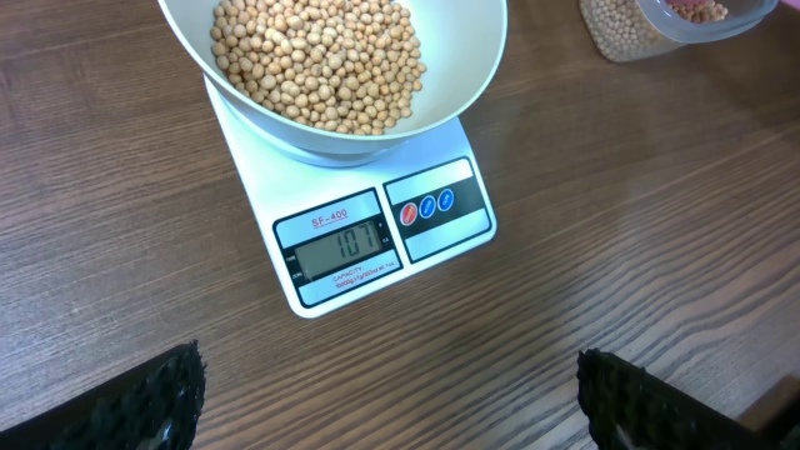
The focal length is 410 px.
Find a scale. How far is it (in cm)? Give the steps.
Position in the image: (368, 216)
Opposite edges: (250, 202), (459, 122)
Apparent span = sqrt((459 - 250)^2 + (202 - 122)^2) = 224 px
True span: about 15.0 cm
Distance = focal length * true span / apparent span = 410 * 15.0 / 224 = 27.5 cm
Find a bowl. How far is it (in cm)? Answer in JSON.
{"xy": [459, 25], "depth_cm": 24.2}
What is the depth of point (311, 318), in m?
0.254
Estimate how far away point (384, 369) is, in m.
0.262
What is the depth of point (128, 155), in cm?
23.8
